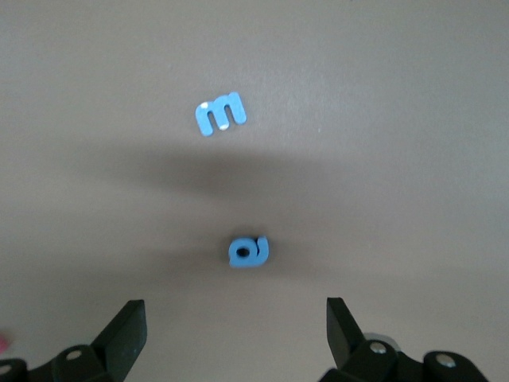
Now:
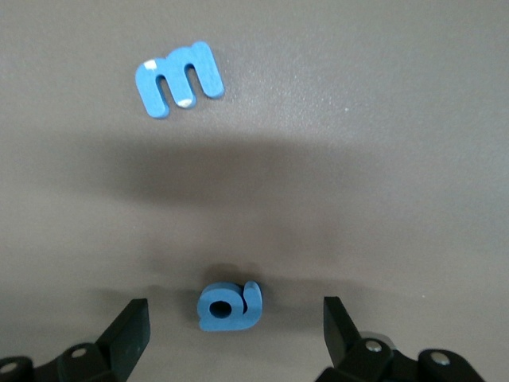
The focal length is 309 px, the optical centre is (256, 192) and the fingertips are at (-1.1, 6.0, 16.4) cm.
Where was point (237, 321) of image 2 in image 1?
[253, 260]
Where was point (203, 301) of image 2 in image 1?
[232, 248]
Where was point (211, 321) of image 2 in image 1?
[236, 260]
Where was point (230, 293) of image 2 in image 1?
[248, 243]
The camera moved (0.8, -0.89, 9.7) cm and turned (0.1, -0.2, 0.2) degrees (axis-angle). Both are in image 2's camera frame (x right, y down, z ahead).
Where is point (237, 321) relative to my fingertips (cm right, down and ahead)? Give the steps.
Match in image 1: (253, 260)
Lens distortion: small
Without the rotation = (253, 260) rotated by (-0.1, 0.2, -0.2) degrees = (254, 261)
Parallax in y = 261 - 321 = -60 px
Pixels from centre = 261 - 192 = 69 px
Depth = (focal length * move down - pixels from centre * move ahead) / parallax = (309 * (-0.89) - 69 * 9.7) / (-60) = (-275.01 - 669.3) / (-60) = -944.31 / (-60) = 15.7 cm
Right of the camera = (x - centre x) * depth / focal length = (237 - 256) * 15.7 / 309 = -1.0 cm
Down from the camera = (y - centre y) * depth / focal length = (321 - 192) * 15.7 / 309 = 6.6 cm
From the fingertips = (right, down, depth) - fingertips = (-1.0, 6.6, 15.7) - (-1.1, 6.0, 16.4) = (0.1, 0.6, -0.7) cm
Is that point where the fingertips would close? yes
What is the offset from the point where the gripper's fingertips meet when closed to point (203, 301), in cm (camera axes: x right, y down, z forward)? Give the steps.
Match in image 1: (232, 248)
Lens distortion: small
Without the rotation = (232, 248) rotated by (-0.1, 0.2, -0.2) degrees = (233, 249)
Parallax in y = 249 - 301 = -52 px
Pixels from centre = 249 - 192 = 57 px
Depth = (focal length * move down - pixels from centre * move ahead) / parallax = (309 * (-0.89) - 57 * 9.7) / (-52) = (-275.01 - 552.9) / (-52) = -827.91 / (-52) = 15.9 cm
Right of the camera = (x - centre x) * depth / focal length = (203 - 256) * 15.9 / 309 = -2.7 cm
Down from the camera = (y - centre y) * depth / focal length = (301 - 192) * 15.9 / 309 = 5.6 cm
From the fingertips = (right, down, depth) - fingertips = (-2.7, 5.6, 15.9) - (-1.1, 6.0, 16.4) = (-1.6, -0.4, -0.5) cm
Is that point where the fingertips would close? yes
